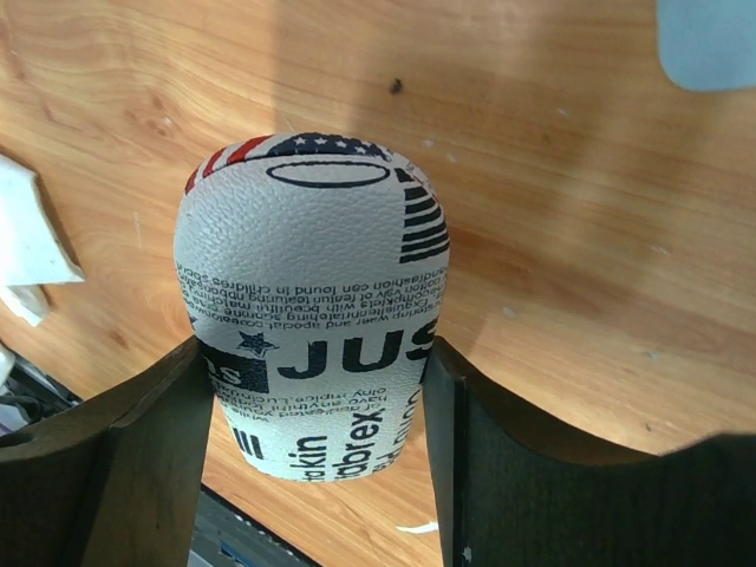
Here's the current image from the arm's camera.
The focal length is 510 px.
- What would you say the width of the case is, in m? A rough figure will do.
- Around 0.06 m.
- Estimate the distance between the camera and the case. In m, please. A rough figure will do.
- Around 0.11 m.
